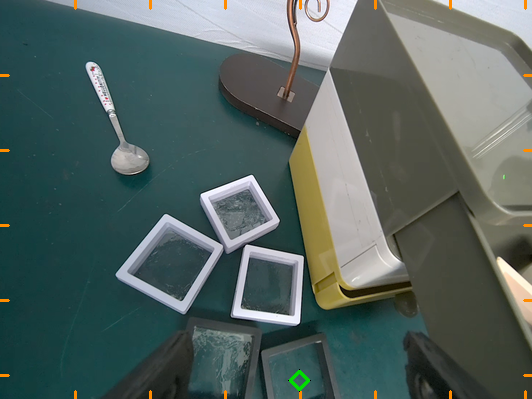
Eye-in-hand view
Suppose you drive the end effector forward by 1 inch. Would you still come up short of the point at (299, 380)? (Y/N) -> Y
